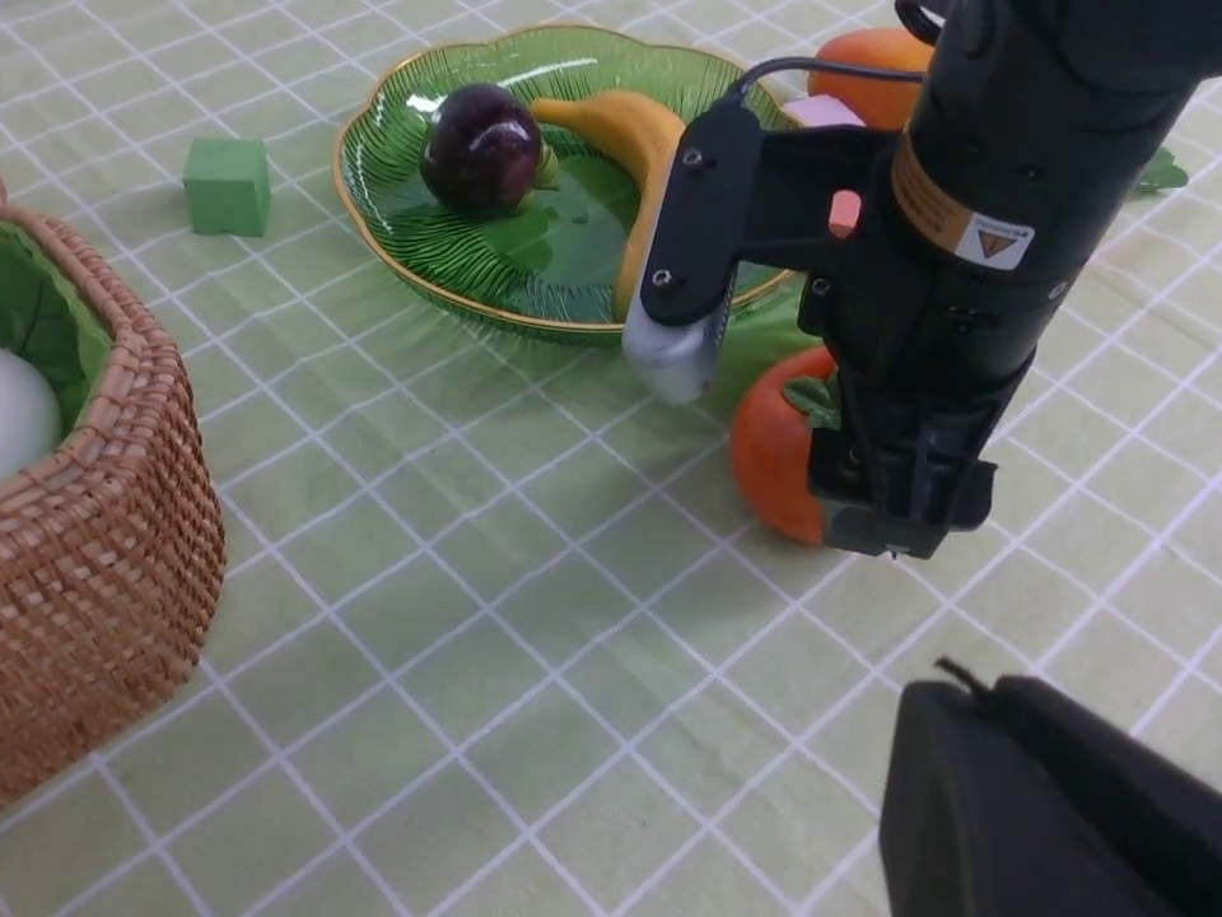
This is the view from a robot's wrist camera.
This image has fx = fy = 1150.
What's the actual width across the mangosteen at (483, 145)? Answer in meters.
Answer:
~0.066 m
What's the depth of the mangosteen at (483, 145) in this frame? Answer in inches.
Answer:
~22.8 in
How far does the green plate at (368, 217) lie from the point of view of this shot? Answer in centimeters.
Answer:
~59.1 cm
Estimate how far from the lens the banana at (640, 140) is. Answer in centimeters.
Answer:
~59.1 cm
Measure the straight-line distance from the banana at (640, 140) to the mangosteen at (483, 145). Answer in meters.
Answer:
~0.082 m
